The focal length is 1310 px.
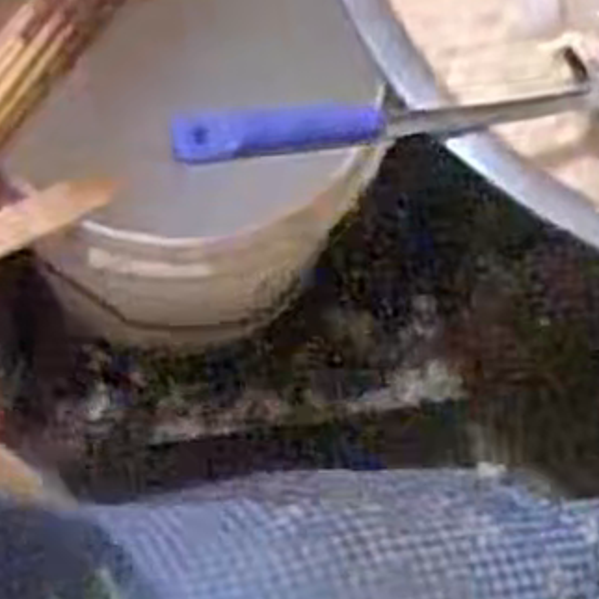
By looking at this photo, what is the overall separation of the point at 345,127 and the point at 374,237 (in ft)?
0.898

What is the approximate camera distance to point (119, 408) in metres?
0.957

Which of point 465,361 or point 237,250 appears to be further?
point 465,361

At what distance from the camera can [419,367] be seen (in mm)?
963

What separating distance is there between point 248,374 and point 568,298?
0.234 metres

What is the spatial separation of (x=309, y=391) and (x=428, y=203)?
161mm

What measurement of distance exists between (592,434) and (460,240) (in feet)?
0.557

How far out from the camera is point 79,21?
2.450ft

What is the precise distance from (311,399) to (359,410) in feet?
0.118

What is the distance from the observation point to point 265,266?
0.772m

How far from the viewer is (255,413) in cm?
96.2

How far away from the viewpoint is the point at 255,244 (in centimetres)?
74.1

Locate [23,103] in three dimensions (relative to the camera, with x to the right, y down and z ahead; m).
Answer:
(-0.156, -0.111, 0.732)

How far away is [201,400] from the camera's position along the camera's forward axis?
0.961 m

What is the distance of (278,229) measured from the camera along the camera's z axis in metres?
0.740

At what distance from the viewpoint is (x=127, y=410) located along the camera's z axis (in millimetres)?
958

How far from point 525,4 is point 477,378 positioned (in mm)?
270

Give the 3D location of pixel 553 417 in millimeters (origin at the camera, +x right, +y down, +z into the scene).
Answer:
(181, 85, 961)

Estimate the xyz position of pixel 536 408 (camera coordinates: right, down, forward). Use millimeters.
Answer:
(169, 78, 959)
